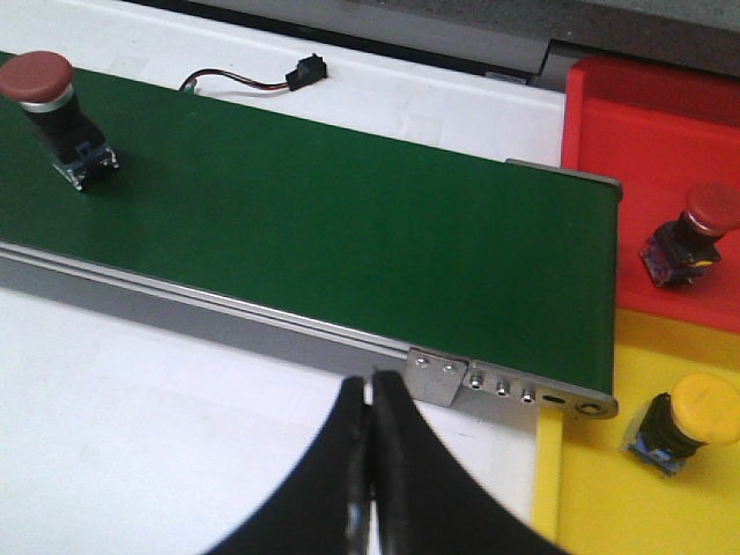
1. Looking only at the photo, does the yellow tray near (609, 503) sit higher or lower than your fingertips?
lower
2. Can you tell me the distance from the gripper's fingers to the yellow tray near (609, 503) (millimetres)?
about 282 mm
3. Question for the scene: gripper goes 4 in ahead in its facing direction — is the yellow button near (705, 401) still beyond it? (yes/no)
yes
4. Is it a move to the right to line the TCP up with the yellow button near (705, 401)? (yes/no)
yes
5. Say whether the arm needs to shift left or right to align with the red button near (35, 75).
left
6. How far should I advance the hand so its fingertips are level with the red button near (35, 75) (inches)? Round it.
about 8 in
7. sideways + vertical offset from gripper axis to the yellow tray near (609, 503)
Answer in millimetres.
right: 138 mm, down: 178 mm
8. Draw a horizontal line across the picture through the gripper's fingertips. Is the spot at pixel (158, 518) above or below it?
below
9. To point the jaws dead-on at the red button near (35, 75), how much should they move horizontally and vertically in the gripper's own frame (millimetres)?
left: 174 mm, up: 58 mm
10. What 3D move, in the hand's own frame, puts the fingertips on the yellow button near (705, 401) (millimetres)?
right: 170 mm, down: 99 mm, forward: 155 mm
